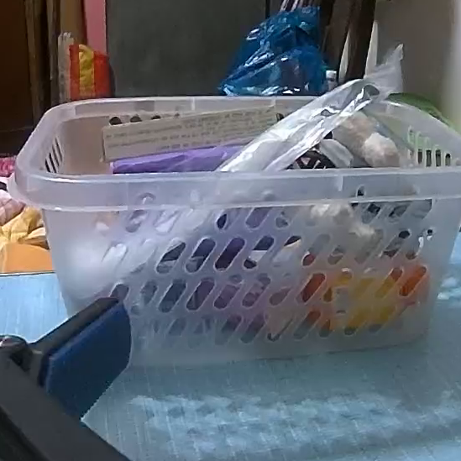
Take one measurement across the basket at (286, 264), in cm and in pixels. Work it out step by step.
Real span ≈ 24.2 cm
Opposite edges: (47, 230), (458, 230)
Span in pixels = 458 − 47 = 411 px
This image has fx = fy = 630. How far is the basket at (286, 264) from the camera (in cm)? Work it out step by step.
Distance from the camera = focal length × real span ÷ span in pixels = 630 × 24.2 ÷ 411 = 37.1 cm
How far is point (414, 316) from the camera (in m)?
0.399
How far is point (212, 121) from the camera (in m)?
0.422
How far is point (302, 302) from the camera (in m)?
0.371
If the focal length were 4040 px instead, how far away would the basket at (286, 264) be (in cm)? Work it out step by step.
Distance from the camera = focal length × real span ÷ span in pixels = 4040 × 24.2 ÷ 411 = 237.9 cm
